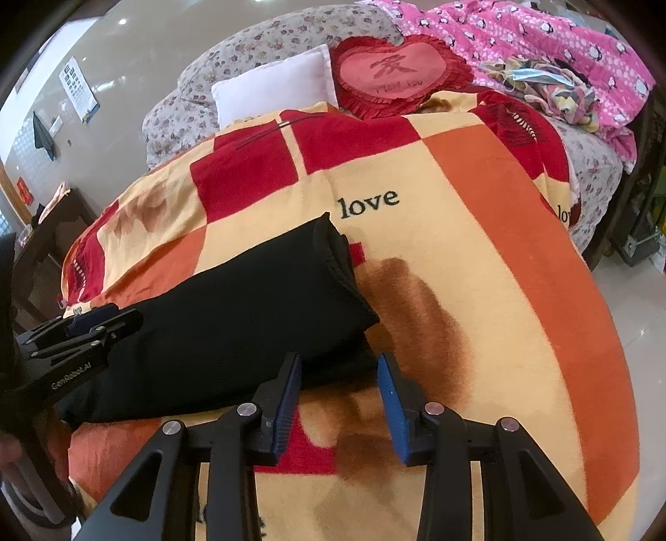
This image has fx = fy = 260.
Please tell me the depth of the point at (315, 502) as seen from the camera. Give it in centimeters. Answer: 9.9 centimeters
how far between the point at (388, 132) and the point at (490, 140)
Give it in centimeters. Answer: 10.8 centimeters
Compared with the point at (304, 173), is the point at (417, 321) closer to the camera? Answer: yes
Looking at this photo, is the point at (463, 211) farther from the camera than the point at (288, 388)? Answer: yes
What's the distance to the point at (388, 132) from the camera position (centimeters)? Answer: 22.4 centimeters
